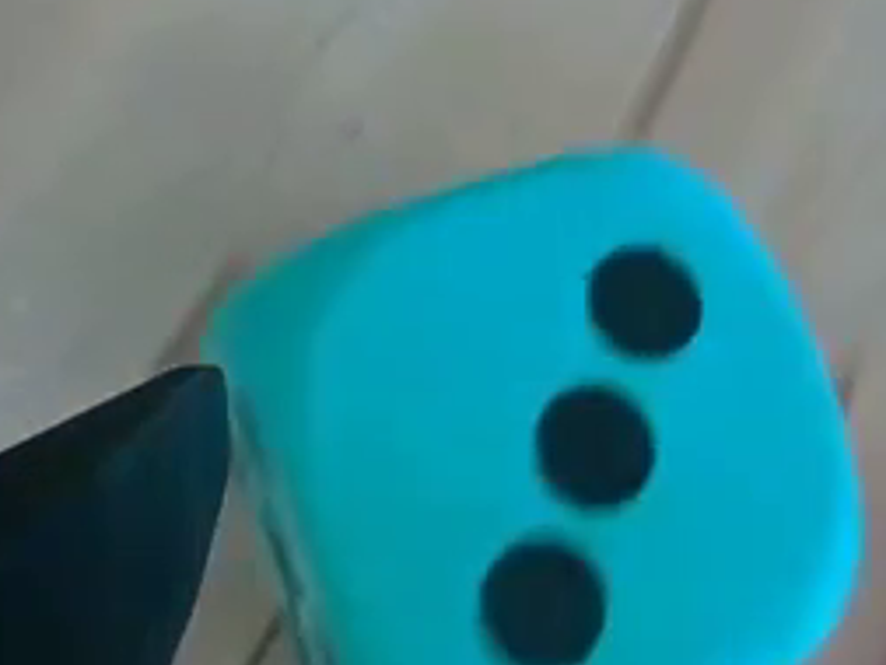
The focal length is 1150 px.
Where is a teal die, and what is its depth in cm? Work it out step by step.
Position in the image: (544, 449)
Edges: (277, 561), (827, 385)
Size in the image = sqrt((827 - 277)**2 + (561 - 385)**2) = 577 px
True size ~ 7.9 cm
Distance from the camera = focal length * true size / size in the image = 1150 * 7.9 / 577 = 15.7 cm
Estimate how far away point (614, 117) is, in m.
0.258
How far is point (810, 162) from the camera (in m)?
0.272
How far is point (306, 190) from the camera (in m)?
0.230
